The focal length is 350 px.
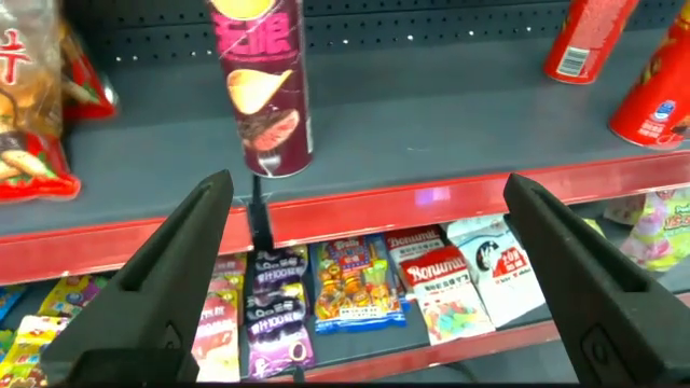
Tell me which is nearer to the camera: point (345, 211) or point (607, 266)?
point (607, 266)

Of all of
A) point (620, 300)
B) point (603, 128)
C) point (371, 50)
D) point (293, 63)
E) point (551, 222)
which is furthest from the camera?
point (371, 50)

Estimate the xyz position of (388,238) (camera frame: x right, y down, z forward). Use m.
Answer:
(0.090, 0.083, 0.766)

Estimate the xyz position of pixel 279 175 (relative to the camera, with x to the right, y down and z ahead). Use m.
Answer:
(-0.060, -0.023, 0.317)

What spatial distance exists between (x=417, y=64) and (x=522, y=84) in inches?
5.49

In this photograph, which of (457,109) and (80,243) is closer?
(80,243)

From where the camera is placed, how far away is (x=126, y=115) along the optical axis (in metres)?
0.39

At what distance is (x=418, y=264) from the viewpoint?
692 mm

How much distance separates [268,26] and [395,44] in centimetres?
34.3

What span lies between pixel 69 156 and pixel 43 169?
46 mm

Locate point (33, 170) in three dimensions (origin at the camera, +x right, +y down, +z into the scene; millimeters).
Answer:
(-269, -26, 299)

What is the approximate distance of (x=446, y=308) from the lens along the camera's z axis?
0.65m

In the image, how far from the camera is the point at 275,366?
1.921 feet

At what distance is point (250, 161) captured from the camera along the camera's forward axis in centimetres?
31.7

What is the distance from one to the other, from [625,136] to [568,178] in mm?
95

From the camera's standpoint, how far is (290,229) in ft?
1.00

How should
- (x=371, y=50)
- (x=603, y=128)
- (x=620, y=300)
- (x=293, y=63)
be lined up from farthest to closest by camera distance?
1. (x=371, y=50)
2. (x=603, y=128)
3. (x=293, y=63)
4. (x=620, y=300)

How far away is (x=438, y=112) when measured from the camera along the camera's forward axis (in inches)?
15.91

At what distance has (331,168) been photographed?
0.33 meters

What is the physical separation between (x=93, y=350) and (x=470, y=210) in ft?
1.03

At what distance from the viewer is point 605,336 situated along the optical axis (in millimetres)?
77

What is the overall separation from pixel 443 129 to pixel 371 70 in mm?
159

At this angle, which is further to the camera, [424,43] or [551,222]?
[424,43]
